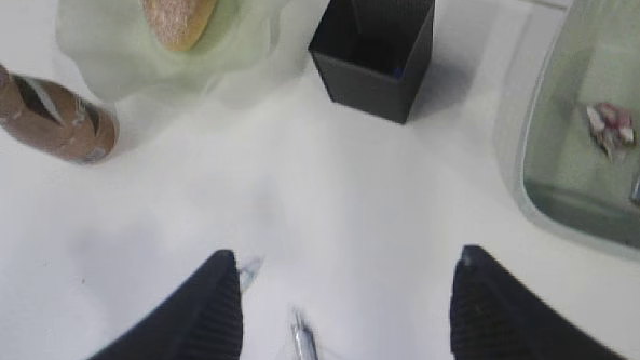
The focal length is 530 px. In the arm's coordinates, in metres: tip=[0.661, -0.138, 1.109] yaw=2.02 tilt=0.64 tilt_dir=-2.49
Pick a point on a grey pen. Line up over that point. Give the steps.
Grey pen: at (303, 336)
Where the gripper would land: (394, 258)
Offset right in the picture ≈ -0.073 m
Offset up in the picture ≈ -0.060 m
Picture right, in the arm's axes = (cos(yaw), sin(yaw)) = (cos(2.02), sin(2.02)) = (-0.434, 0.901)
Picture up, in the arm's axes = (-sin(yaw), cos(yaw)) = (-0.901, -0.434)
Move = offset right · picture right + offset up · picture up = -0.073 · (-0.434, 0.901) + (-0.060) · (-0.901, -0.434) = (0.086, -0.040) m
New position = tip + move = (0.661, -0.138) + (0.086, -0.040) = (0.747, -0.178) m
Length of the move = √(0.086² + (-0.040)²) = 0.095 m
Lined up before moving (within 0.02 m)? 0.095 ≥ 0.02, so no
